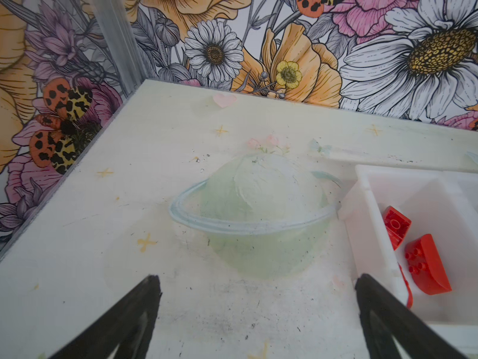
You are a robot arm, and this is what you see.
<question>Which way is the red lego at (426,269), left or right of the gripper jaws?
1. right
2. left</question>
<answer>1. right</answer>
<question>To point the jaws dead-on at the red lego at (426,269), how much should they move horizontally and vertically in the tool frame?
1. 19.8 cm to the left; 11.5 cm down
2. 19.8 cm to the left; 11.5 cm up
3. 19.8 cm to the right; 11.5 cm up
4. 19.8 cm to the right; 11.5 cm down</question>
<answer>4. 19.8 cm to the right; 11.5 cm down</answer>
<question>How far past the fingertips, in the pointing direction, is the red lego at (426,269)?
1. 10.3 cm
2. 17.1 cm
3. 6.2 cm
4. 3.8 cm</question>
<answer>1. 10.3 cm</answer>
